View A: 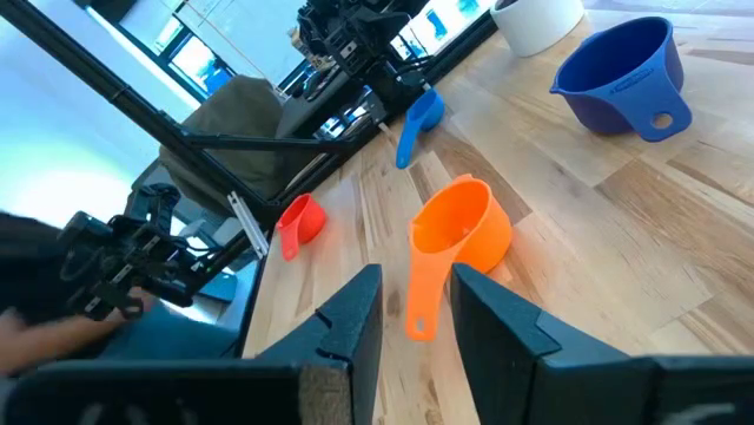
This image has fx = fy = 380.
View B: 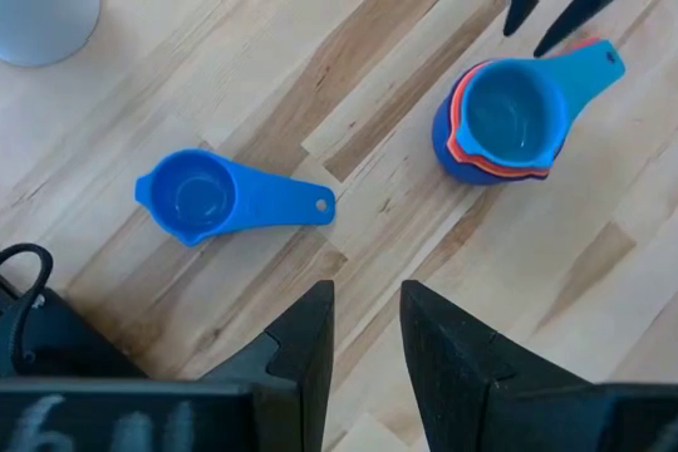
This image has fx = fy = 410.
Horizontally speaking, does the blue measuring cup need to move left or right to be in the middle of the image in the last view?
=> left
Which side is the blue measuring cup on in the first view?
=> right
